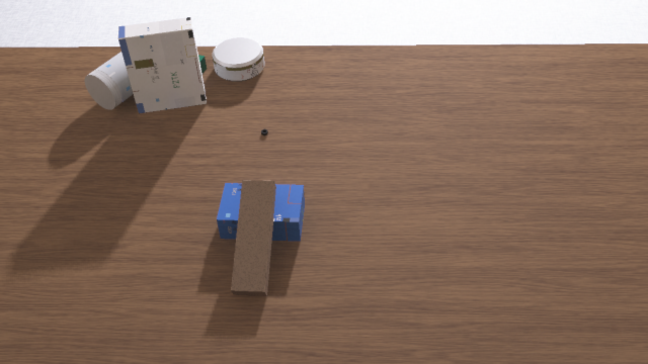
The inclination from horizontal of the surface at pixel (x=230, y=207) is 0°.
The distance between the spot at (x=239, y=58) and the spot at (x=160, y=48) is 15.3 cm.
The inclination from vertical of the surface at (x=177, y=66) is 0°.
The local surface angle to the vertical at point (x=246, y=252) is 67°.
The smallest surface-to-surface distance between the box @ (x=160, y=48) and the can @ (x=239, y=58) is 3.9 cm.
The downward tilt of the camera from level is 45°.
